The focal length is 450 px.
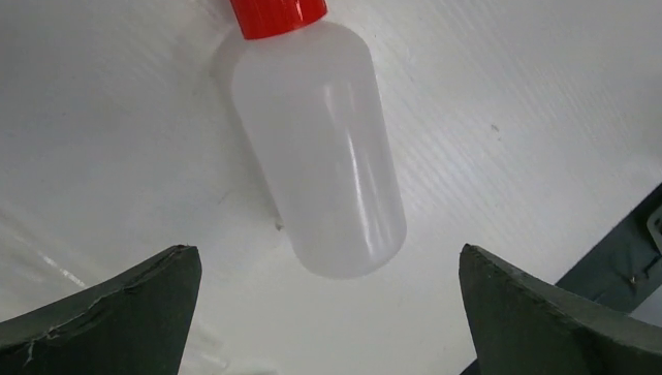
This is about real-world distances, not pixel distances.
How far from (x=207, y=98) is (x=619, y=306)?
41.9cm

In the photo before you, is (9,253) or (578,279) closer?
(9,253)

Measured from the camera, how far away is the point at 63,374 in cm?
7.5

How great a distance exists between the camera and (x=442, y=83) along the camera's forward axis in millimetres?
240

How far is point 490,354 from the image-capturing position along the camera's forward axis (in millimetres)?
118

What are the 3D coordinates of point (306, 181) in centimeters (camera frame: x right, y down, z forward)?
(-1.0, -0.2, 18.6)

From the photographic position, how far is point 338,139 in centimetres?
17.7

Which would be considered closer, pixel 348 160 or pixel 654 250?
pixel 348 160

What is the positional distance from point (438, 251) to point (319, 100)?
167 millimetres

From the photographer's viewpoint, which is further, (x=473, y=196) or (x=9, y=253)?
(x=473, y=196)

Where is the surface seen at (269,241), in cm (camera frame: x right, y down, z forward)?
(-3.4, 3.0, 24.8)

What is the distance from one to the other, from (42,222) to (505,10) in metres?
0.248

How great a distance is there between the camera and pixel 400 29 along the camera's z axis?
0.219m

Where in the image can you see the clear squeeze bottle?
(322, 164)

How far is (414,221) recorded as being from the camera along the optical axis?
0.278 meters

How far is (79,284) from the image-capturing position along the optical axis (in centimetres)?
22.0

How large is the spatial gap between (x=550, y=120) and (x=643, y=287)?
248 mm

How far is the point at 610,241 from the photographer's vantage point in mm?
361
